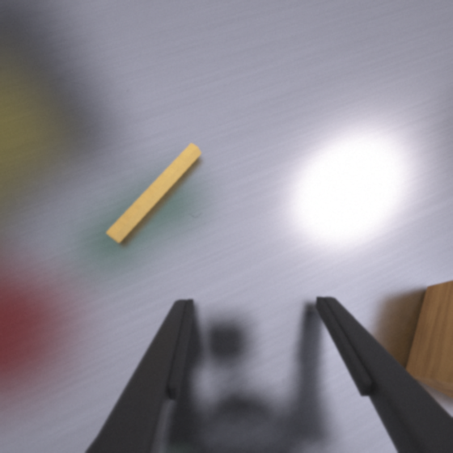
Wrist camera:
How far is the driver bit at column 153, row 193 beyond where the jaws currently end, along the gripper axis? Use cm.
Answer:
3.0cm.
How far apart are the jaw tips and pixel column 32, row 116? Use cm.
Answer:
15.1cm.
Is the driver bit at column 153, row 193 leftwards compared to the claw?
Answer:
Yes.
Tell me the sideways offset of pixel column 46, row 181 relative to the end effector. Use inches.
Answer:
Left by 3.8in.
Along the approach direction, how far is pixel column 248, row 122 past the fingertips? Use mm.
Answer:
66mm.
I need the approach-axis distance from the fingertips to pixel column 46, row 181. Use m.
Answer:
0.042m.
